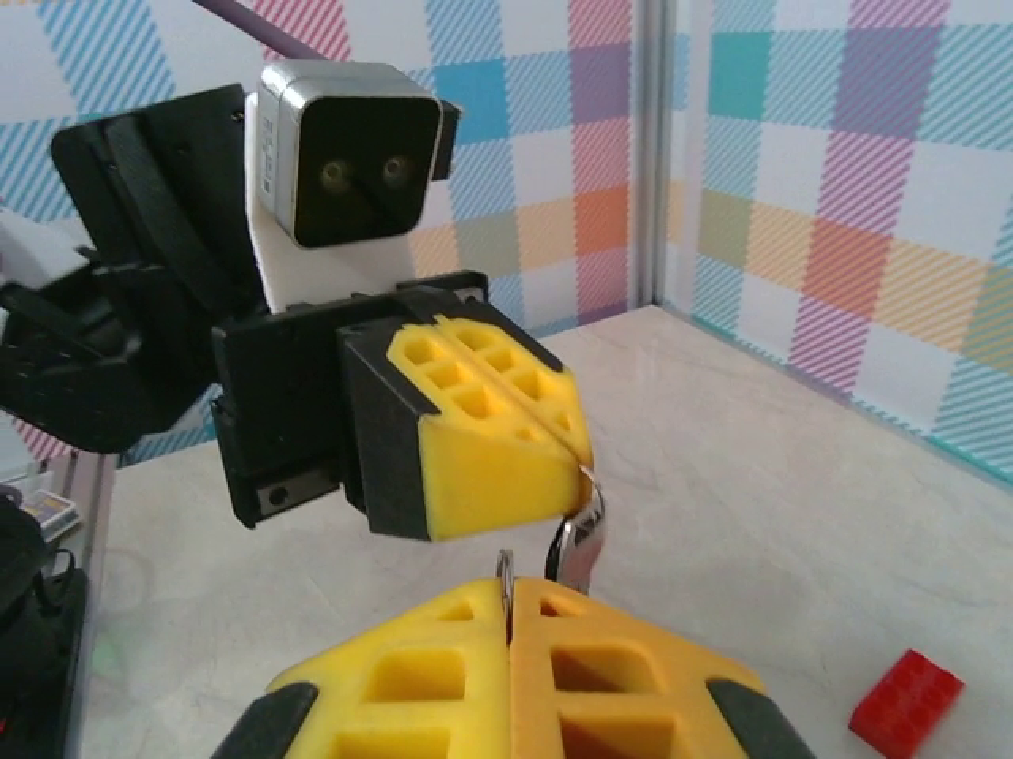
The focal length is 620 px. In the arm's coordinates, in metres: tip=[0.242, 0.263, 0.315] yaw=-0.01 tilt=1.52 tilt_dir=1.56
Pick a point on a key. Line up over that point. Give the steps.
Key: pixel (576, 530)
Going straight down, the gripper lands: below the picture
Gap right in the picture ≈ 0.015 m
Gap up in the picture ≈ 0.047 m
Picture right, in the arm's axes = (cos(yaw), sin(yaw)) = (cos(-0.01), sin(-0.01)) = (1.000, -0.010)
Picture up, in the arm's axes = (-sin(yaw), cos(yaw)) = (0.010, 1.000)
Move = gap right × picture right + gap up × picture up = 0.015 × (1.000, -0.010) + 0.047 × (0.010, 1.000) = (0.015, 0.047) m
New position = tip + move = (0.242, 0.263) + (0.015, 0.047) = (0.257, 0.310) m
Distance to move = √(0.015² + 0.047²) = 0.049 m
Lined up to begin with (within 0.02 m)? 0.049 ≥ 0.02, so no
